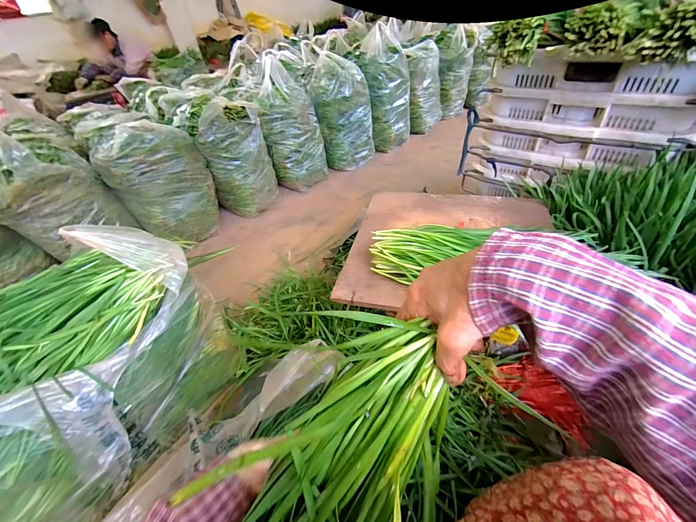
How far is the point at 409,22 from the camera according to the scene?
2.064m

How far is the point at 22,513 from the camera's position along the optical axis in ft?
1.485

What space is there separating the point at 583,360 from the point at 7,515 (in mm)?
767

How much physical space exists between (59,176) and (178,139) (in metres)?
0.401

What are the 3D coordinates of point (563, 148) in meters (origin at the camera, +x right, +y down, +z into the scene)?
(0.558, -0.290, 0.771)

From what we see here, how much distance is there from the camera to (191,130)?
122.0cm

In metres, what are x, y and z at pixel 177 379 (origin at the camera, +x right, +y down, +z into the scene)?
(-0.336, 0.235, 0.589)

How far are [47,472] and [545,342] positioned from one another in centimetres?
68.8

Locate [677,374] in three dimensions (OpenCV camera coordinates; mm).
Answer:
(145, 50, 132)

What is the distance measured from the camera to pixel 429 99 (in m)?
1.926

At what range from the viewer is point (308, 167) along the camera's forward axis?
157.0cm

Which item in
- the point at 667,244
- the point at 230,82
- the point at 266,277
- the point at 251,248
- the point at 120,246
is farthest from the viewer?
the point at 230,82

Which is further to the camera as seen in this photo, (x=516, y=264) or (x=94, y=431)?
(x=94, y=431)

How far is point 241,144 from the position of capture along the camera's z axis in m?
1.316

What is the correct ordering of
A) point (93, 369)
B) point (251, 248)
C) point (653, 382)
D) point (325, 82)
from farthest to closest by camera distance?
point (325, 82), point (251, 248), point (93, 369), point (653, 382)

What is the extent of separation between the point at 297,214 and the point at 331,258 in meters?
0.442

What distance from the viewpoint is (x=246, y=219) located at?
4.892 ft

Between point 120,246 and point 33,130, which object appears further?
point 33,130

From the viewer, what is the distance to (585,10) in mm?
544

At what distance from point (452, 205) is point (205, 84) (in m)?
1.804

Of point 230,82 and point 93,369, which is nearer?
point 93,369

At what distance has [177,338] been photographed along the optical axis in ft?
1.799

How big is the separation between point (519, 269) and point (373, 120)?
5.854 feet
